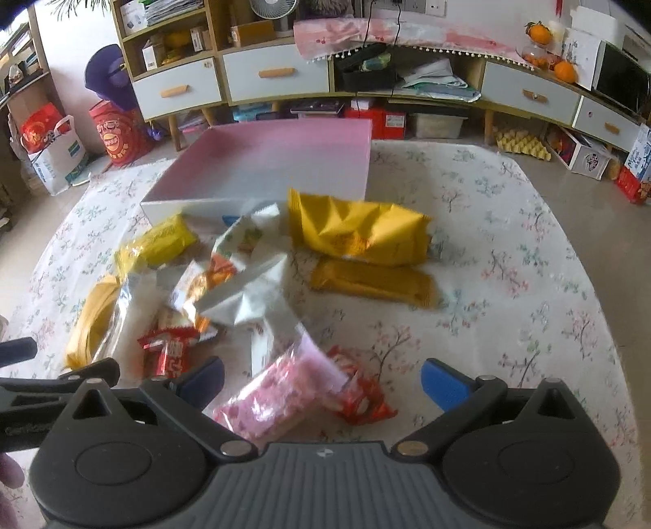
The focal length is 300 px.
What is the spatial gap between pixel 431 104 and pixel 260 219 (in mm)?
1000

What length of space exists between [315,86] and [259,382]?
1.045 meters

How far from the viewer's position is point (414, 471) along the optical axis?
0.158ft

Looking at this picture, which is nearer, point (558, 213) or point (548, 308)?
point (548, 308)

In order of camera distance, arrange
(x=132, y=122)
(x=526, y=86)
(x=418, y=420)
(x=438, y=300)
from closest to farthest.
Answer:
(x=418, y=420)
(x=438, y=300)
(x=526, y=86)
(x=132, y=122)

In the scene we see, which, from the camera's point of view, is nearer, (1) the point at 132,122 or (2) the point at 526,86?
(2) the point at 526,86

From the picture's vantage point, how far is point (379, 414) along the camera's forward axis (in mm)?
168

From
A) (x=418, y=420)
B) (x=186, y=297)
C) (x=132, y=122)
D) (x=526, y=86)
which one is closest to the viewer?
(x=418, y=420)

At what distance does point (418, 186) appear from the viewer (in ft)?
1.132

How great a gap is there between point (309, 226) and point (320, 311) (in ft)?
0.225

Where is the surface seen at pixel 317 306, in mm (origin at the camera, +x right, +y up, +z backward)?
(-8, -16, -248)

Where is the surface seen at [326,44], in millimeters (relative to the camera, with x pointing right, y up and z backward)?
(0, 788, -750)

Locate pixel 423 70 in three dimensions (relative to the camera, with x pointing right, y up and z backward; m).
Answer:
(0.347, 0.778, -0.839)

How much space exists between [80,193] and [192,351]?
1.481 m

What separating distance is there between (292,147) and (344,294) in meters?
0.244

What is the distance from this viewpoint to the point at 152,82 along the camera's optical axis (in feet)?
2.634

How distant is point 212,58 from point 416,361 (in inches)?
43.88

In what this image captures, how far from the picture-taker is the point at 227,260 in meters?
0.219

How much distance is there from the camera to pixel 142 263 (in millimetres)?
237

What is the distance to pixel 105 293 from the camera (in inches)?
8.79

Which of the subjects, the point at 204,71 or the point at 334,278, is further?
the point at 204,71

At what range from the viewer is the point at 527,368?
20.3 centimetres

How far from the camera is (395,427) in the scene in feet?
0.614
